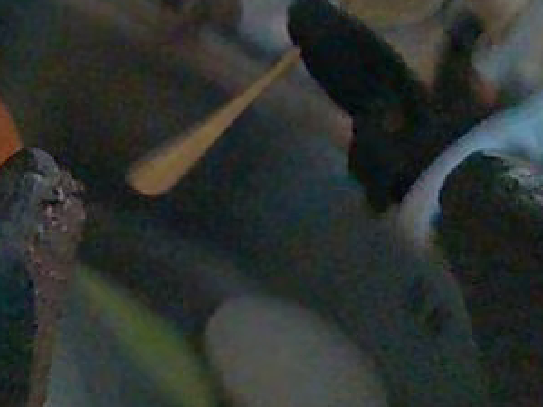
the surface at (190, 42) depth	58.0cm
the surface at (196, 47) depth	58.4cm
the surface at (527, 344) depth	8.3cm
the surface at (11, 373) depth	7.3cm
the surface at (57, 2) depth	46.1cm
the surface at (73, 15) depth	47.3cm
